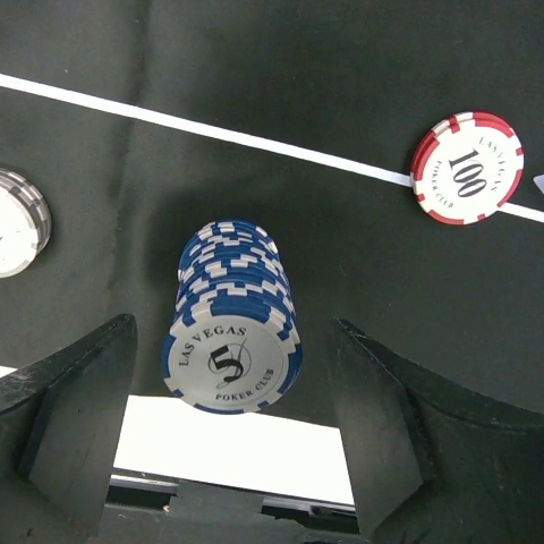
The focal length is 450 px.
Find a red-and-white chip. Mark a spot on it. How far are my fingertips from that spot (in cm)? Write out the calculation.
Where the fingertips would meet: pixel (231, 326), depth ≈ 14.9 cm
Red-and-white chip: pixel (467, 164), depth ≈ 16.3 cm
Forward = object depth − fingertip depth = 16.3 − 14.9 = 1.4 cm
Right of the fingertips ≈ 8.7 cm
Down from the fingertips ≈ -5.8 cm
Straight-line distance = √(forward² + right² + down²) = √(1.4² + 8.7² + (-5.8)²) = 10.5 cm
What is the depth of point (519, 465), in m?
0.051
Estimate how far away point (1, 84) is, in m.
0.155
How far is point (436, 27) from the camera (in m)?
0.148
